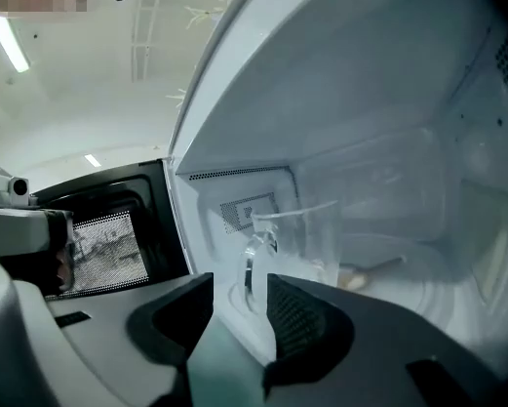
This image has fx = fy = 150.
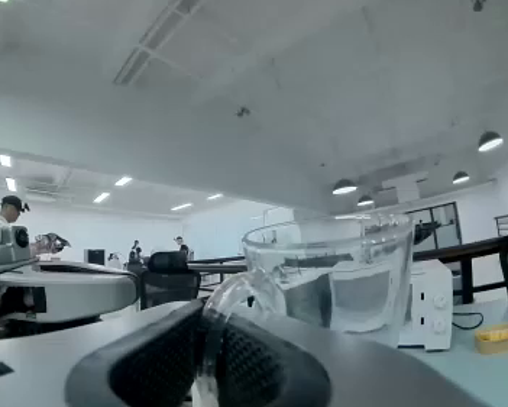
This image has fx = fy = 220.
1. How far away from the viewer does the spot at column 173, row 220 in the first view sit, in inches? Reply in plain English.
7.4 inches from the camera.
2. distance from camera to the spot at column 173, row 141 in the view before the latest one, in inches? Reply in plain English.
5.7 inches.
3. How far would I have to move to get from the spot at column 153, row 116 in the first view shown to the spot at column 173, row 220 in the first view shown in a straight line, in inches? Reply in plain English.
Close to 111.0 inches.
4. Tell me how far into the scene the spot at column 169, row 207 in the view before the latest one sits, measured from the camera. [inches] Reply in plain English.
Depth: 7.2 inches.
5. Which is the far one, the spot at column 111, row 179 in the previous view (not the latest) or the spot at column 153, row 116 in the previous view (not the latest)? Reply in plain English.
The spot at column 153, row 116 in the previous view (not the latest), by depth.
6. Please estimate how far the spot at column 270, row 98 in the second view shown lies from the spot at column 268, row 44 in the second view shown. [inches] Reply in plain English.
I'd say 41.7 inches.
